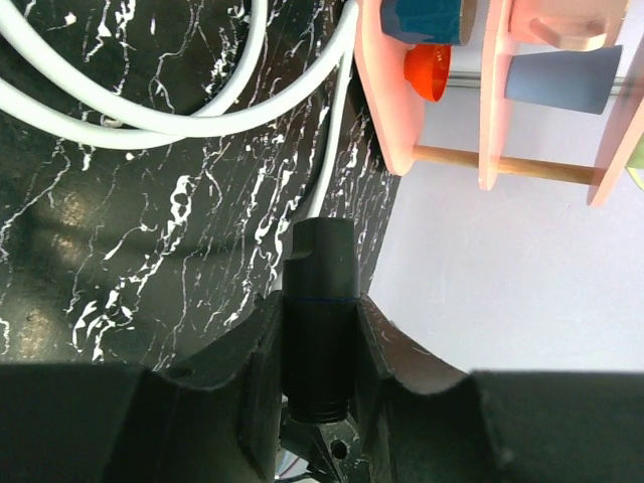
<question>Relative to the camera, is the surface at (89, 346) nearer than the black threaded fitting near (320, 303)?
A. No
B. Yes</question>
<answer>A</answer>
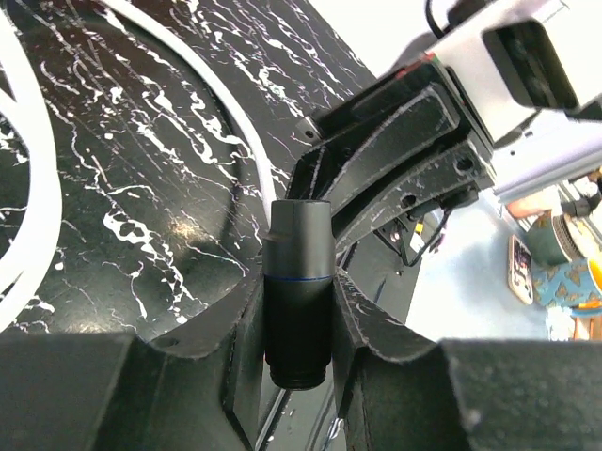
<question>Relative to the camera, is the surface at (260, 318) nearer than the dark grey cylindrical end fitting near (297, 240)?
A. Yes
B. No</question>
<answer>A</answer>
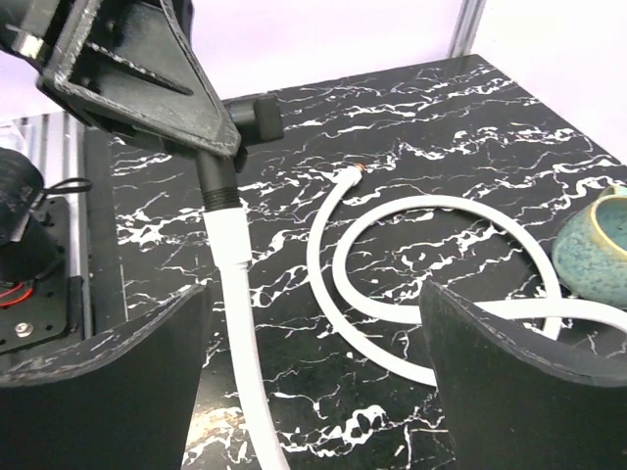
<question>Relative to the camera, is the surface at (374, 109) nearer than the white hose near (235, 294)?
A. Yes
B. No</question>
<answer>B</answer>
